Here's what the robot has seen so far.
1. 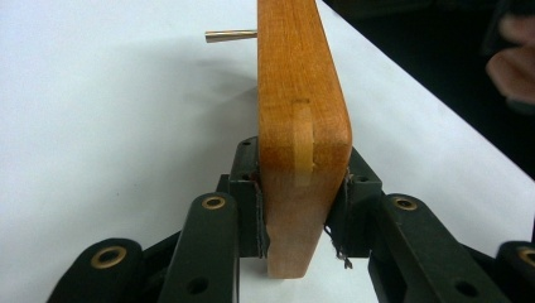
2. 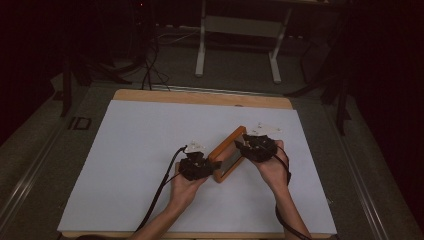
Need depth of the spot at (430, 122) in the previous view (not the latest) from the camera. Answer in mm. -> 337
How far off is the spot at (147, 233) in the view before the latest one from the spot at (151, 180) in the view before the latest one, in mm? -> 32
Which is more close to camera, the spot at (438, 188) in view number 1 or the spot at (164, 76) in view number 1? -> spot at (164, 76) in view number 1
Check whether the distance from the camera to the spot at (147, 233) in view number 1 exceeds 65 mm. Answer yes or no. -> Yes
